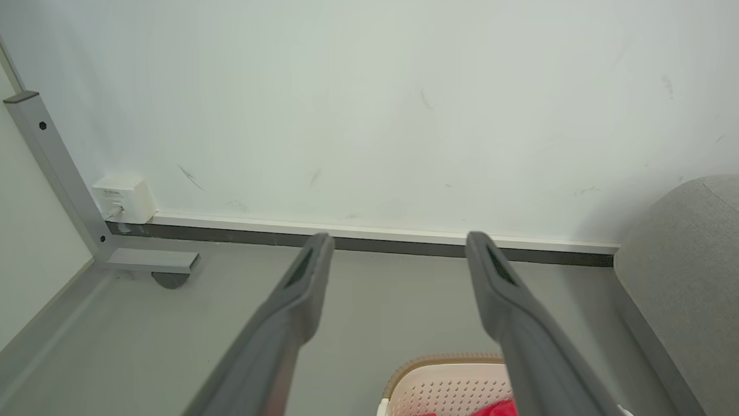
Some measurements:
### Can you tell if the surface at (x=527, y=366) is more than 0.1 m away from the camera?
Nope.

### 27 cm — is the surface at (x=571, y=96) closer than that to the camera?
Nope.

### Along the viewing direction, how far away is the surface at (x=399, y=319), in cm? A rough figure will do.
65

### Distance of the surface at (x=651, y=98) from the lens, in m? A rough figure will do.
0.55

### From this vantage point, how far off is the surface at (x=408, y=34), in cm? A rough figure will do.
53

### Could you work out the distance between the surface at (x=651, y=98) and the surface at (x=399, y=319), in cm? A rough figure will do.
62

